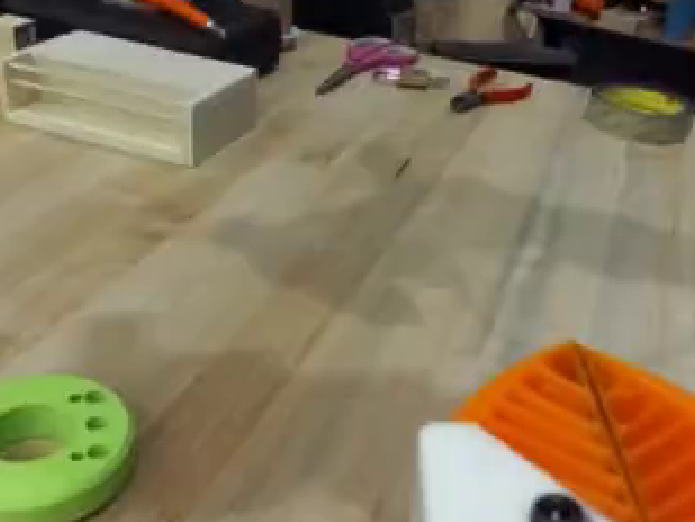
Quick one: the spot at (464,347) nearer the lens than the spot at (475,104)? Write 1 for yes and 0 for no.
1
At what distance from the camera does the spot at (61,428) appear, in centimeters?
around 37.7 centimetres
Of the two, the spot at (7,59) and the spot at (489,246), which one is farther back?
the spot at (7,59)
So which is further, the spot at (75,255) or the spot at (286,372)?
the spot at (75,255)
